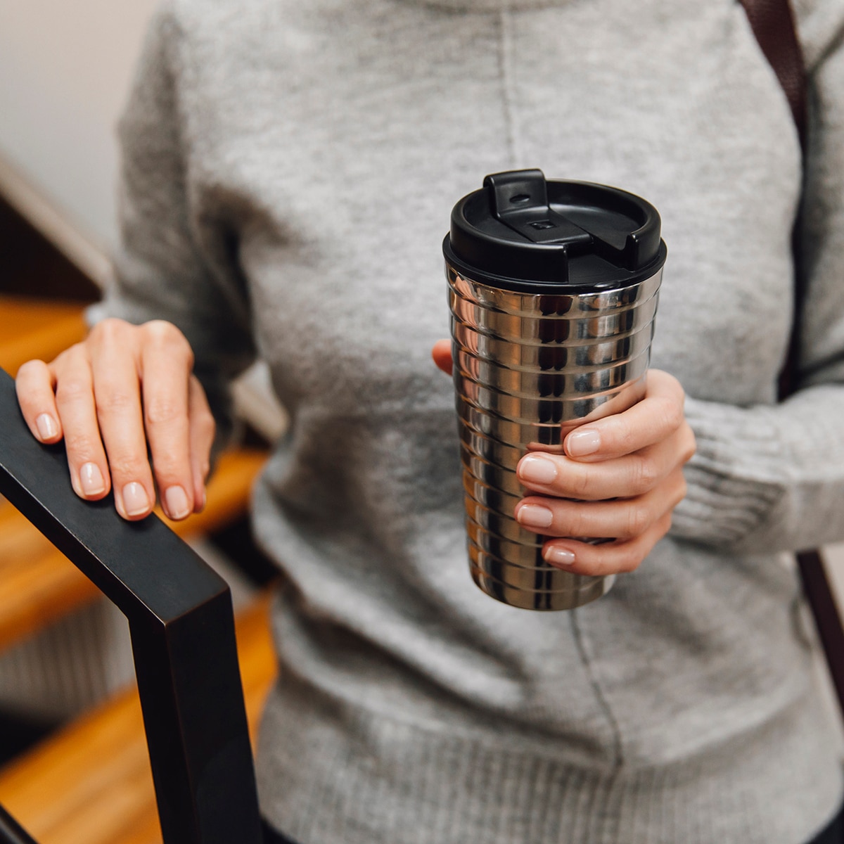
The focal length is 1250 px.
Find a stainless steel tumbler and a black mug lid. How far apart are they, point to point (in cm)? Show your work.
Stainless steel tumbler: pixel (541, 352), depth ≈ 50.2 cm
Black mug lid: pixel (553, 235), depth ≈ 50.7 cm
Gap across the image ≈ 4.8 cm
Depth gap = 50.7 - 50.2 = 0.5 cm
Straight-line distance = sqrt(gap across the image^2 + depth gap^2) = sqrt(4.8^2 + 0.5^2) = 4.8 cm
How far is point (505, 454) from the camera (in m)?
0.542
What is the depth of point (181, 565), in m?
0.504
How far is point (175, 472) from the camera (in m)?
0.625
